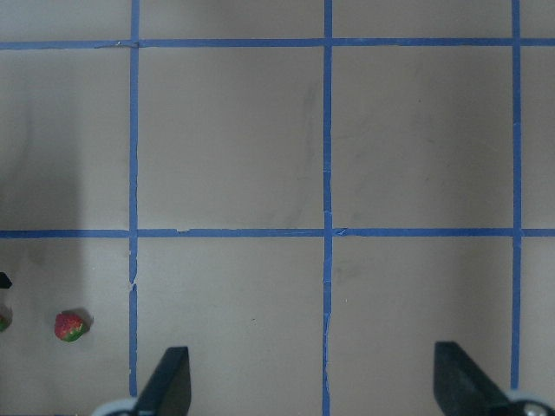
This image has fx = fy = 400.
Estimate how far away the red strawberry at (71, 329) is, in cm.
47.1
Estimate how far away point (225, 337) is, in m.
0.504
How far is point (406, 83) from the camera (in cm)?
50.0
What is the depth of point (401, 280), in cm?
50.2
